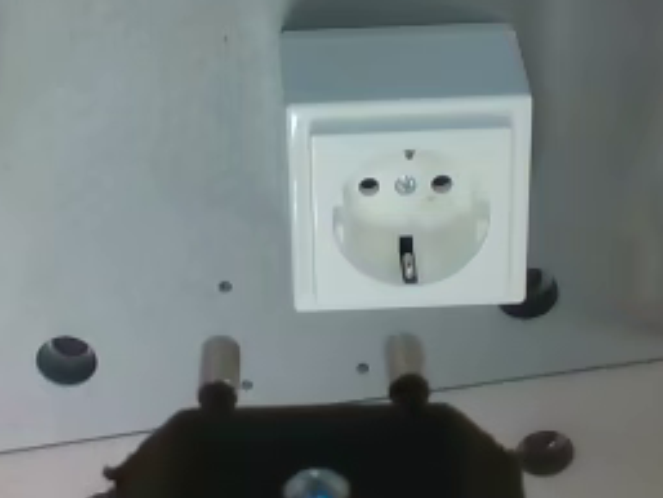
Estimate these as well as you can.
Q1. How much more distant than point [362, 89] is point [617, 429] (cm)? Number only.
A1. 10.3

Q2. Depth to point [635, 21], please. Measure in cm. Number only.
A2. 42.2

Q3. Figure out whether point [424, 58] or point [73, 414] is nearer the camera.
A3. point [424, 58]

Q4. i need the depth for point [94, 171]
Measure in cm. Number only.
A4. 43.9

